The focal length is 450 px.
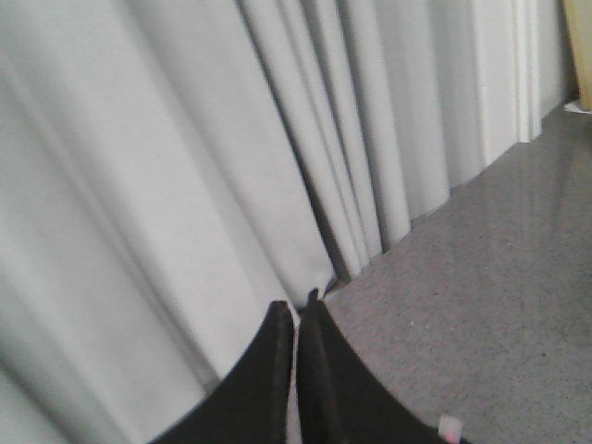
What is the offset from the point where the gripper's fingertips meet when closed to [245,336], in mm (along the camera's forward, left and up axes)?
(432, 61, -126)

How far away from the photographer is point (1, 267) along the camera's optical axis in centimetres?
35.8

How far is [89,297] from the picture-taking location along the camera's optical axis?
40.4 centimetres

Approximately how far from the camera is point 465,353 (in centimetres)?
50.0

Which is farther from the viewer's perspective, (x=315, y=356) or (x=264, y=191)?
(x=264, y=191)

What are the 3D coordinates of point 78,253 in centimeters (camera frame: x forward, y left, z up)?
(39.4, 18.7, -4.3)

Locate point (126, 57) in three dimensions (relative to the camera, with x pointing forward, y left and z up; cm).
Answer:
(37.1, 13.7, 11.8)

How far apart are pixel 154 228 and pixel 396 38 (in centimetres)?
43.3

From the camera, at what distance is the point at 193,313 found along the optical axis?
0.503m

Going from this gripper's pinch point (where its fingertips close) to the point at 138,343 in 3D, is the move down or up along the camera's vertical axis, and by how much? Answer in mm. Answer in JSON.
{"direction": "down", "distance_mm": 105}

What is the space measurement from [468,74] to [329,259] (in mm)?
389

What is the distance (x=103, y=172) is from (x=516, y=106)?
29.59 inches

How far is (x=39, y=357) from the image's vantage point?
0.416 metres

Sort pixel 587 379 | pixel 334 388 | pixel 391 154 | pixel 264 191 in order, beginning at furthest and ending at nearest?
pixel 391 154, pixel 264 191, pixel 587 379, pixel 334 388

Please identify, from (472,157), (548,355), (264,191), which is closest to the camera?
(548,355)

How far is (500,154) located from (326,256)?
1.424 feet

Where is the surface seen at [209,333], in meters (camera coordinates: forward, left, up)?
(0.522, 0.099, -0.148)

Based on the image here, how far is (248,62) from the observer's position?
491 millimetres

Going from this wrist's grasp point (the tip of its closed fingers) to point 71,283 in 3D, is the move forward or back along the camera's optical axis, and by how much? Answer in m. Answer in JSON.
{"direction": "forward", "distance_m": 0.273}

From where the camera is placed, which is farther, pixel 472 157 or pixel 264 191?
pixel 472 157

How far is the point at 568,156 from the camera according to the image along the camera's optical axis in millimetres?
797

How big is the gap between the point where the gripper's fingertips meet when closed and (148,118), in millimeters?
327

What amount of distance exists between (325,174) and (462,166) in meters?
0.351

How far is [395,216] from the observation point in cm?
72.5

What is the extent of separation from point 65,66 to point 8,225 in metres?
0.131

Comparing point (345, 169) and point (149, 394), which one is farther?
point (345, 169)

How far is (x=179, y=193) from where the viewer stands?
438 millimetres
